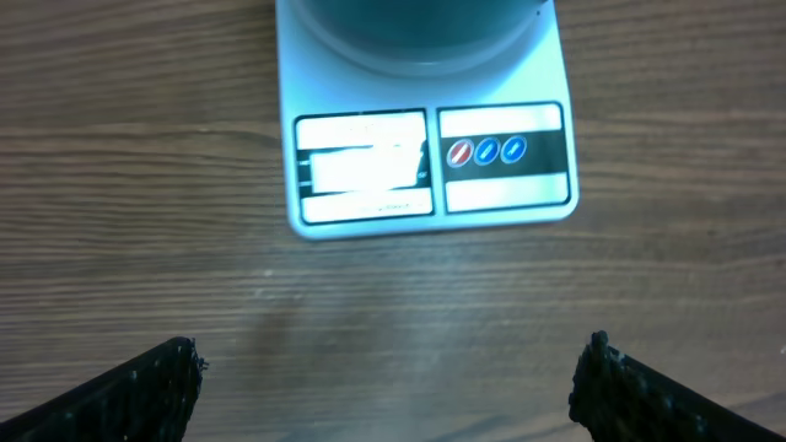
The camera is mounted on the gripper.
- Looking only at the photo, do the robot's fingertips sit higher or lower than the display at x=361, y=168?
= Lower
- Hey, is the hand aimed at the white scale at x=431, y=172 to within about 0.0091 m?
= No
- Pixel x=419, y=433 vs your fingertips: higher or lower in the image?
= Lower
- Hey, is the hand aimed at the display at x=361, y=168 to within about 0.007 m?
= No
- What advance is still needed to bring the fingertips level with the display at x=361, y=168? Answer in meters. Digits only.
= 0.124
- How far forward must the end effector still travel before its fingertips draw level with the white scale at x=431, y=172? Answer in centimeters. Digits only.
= 12.6
